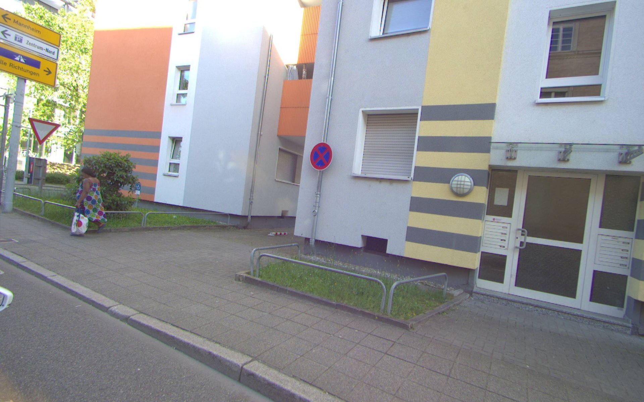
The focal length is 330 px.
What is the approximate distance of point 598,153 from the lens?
4.99 m

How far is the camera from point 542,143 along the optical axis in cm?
535

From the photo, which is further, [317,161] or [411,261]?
[317,161]

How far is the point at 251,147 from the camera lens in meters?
11.9

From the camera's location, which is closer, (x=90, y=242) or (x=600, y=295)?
(x=600, y=295)

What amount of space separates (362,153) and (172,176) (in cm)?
935

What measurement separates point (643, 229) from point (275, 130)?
1108cm

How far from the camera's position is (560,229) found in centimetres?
772

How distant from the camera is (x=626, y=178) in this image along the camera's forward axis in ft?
16.8

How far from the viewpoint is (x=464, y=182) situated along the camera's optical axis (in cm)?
576

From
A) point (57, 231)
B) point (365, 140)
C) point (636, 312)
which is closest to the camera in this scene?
point (636, 312)

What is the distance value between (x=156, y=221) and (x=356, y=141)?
6772mm

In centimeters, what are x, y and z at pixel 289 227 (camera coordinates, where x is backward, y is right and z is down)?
(-1522, -154, 80)

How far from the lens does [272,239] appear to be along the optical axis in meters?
10.7

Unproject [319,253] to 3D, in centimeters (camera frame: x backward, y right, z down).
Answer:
(-742, -10, 93)

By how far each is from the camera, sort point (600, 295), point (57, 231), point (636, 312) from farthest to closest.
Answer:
1. point (57, 231)
2. point (600, 295)
3. point (636, 312)

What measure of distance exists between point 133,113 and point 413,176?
13.4 m

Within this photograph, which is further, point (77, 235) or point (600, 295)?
point (77, 235)

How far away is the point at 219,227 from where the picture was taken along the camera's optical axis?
11324 millimetres

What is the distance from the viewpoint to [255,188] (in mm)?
12399

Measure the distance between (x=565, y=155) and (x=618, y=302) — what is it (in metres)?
2.32

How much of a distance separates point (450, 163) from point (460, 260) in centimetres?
167

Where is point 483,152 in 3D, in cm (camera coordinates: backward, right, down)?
(-570, 276, -96)
